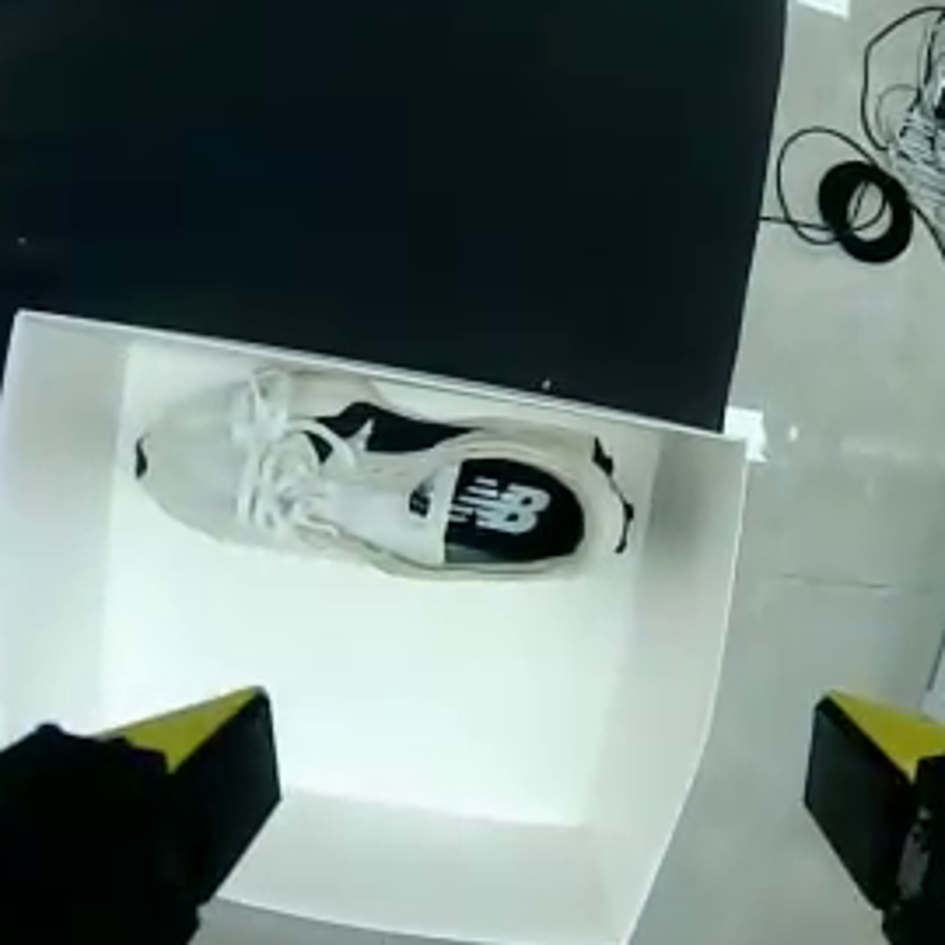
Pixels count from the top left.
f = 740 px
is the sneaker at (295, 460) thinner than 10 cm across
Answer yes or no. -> yes
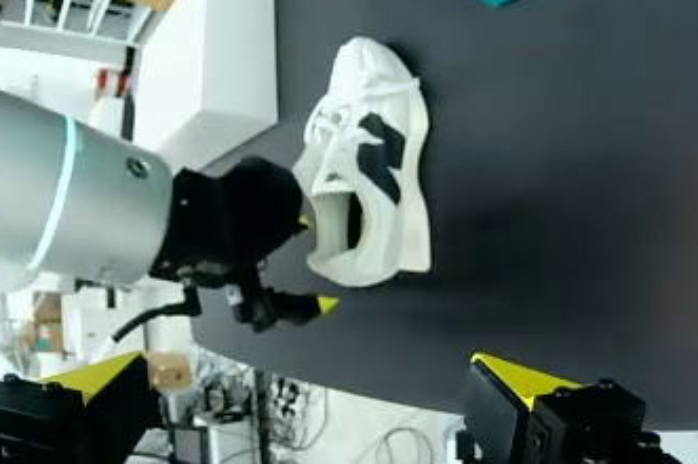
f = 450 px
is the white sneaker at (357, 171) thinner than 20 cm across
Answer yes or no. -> yes
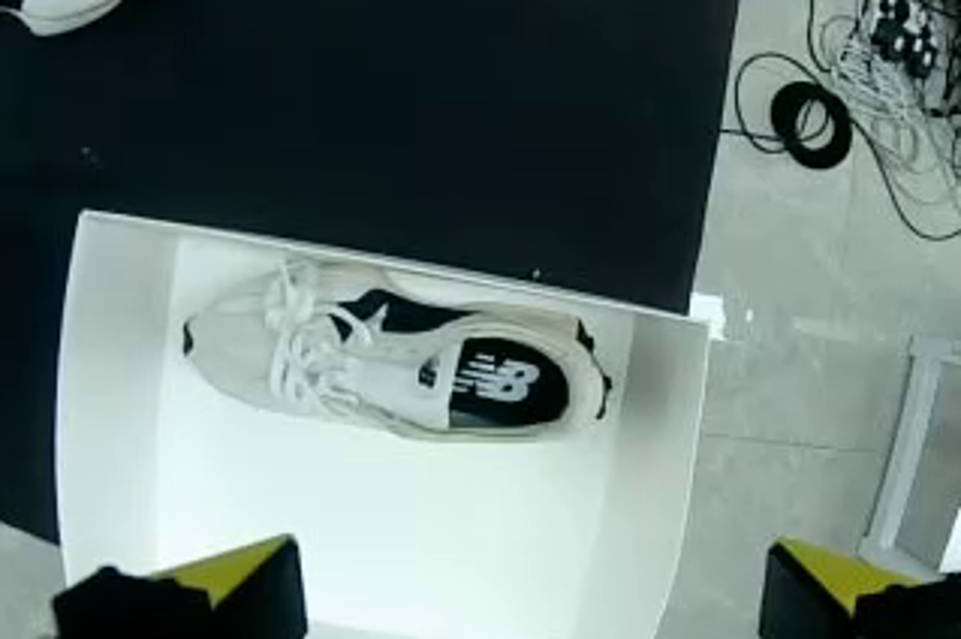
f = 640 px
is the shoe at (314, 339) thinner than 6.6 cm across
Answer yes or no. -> no
